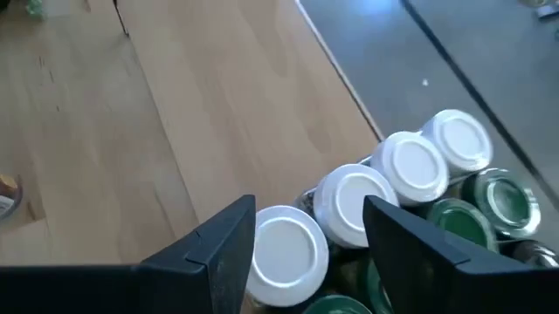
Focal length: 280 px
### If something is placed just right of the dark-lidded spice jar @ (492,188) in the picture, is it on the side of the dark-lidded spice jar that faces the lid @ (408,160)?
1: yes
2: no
2

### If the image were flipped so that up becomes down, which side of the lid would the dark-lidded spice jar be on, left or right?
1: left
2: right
2

